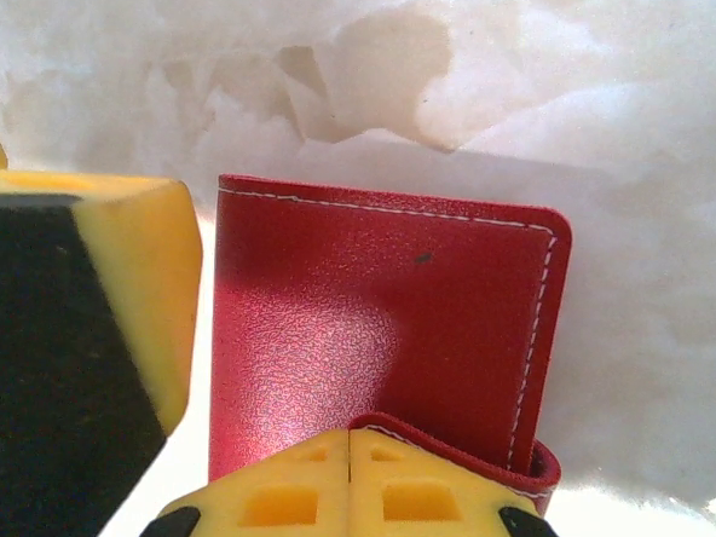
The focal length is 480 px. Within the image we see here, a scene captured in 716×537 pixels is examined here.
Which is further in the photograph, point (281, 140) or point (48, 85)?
point (48, 85)

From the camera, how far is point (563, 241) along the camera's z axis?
77 millimetres

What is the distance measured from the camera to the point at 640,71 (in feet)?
0.265

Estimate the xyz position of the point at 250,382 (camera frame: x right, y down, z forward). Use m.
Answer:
(-0.024, 0.025, 0.105)

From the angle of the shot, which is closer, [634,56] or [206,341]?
[634,56]

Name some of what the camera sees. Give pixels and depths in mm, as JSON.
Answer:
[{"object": "red wallet", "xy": [373, 317], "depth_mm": 90}]

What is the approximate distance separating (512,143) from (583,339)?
0.131 feet

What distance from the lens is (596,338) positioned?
9.1cm

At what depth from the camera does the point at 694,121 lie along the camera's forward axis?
0.079 metres

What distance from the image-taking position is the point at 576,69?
0.085 m

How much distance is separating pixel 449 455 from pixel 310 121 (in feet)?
0.249

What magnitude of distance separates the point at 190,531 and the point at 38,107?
147mm

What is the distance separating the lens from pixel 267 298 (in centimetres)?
9.9

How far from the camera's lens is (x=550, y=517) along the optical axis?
0.100m

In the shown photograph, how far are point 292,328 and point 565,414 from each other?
0.058 metres

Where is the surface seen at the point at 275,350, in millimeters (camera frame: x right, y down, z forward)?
(-18, 17, 101)

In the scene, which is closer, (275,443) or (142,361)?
(142,361)

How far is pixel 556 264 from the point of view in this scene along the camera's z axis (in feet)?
0.255
